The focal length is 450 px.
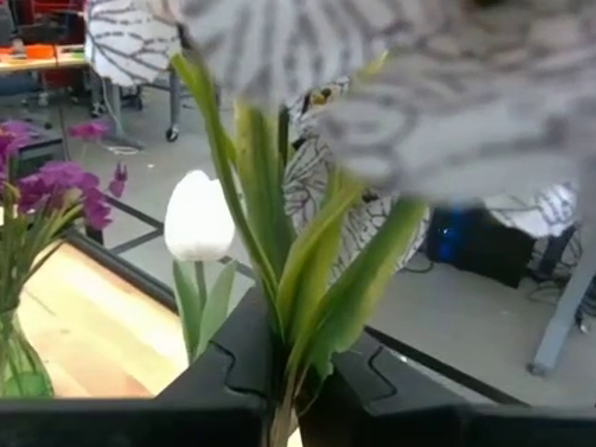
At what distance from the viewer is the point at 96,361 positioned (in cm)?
51.7

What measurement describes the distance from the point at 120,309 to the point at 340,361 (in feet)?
1.973

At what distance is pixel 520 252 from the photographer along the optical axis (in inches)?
92.05

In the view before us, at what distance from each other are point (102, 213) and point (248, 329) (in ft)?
1.165

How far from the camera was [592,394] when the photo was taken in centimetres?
177.3

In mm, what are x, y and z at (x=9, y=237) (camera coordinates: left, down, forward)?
(249, 12, 358)

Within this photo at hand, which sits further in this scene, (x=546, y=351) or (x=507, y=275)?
(x=507, y=275)

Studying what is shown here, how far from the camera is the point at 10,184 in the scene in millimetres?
331

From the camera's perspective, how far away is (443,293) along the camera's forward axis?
7.401 ft

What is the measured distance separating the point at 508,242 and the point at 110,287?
2.140 m

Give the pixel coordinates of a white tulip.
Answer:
(198, 217)

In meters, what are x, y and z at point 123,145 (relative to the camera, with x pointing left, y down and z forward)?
(1.471, -0.656, 3.634)

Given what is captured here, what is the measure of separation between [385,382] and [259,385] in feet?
0.058

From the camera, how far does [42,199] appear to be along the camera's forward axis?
346 millimetres

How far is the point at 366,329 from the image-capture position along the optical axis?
6.426 feet

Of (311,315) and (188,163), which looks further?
(188,163)

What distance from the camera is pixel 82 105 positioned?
4412 millimetres
